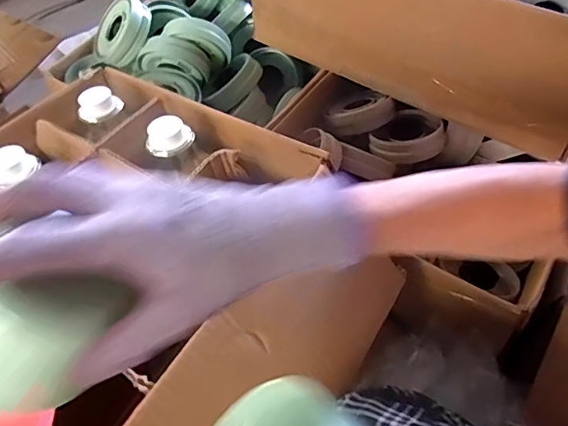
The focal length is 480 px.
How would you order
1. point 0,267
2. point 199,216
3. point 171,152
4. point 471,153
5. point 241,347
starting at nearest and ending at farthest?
point 0,267 < point 199,216 < point 241,347 < point 171,152 < point 471,153

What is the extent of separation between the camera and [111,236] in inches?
9.25

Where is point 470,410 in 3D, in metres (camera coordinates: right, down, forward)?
(0.235, 0.243, 0.614)

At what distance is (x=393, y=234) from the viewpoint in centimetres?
29.3

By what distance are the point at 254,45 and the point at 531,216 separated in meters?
0.799

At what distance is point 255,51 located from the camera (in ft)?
3.225

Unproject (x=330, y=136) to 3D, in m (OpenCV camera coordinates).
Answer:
(0.076, -0.124, 0.759)

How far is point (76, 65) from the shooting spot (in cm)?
91.5

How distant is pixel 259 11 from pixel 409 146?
0.382m

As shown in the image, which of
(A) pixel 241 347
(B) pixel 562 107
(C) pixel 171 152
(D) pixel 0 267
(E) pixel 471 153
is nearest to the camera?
(D) pixel 0 267

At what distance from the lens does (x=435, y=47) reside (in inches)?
25.80

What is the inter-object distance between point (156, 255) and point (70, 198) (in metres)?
0.054

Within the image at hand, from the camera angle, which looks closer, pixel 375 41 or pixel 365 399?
pixel 365 399

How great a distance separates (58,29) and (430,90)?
1.520m

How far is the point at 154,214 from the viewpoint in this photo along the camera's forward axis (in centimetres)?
24.4

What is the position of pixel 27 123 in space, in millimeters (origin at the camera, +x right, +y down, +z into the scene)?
(-307, -112, 611)

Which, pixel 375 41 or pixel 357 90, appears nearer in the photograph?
pixel 375 41

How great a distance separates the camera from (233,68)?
93.7 cm

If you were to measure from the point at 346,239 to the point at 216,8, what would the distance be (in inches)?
37.01

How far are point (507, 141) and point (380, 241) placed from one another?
21.85 inches

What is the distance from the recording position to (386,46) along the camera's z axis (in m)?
0.715

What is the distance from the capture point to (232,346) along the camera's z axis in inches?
16.70
